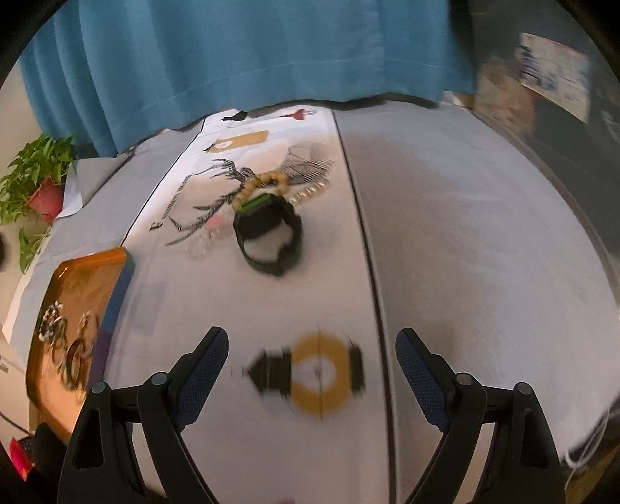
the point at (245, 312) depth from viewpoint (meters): 0.18
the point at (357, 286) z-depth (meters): 0.18
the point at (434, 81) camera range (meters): 0.34
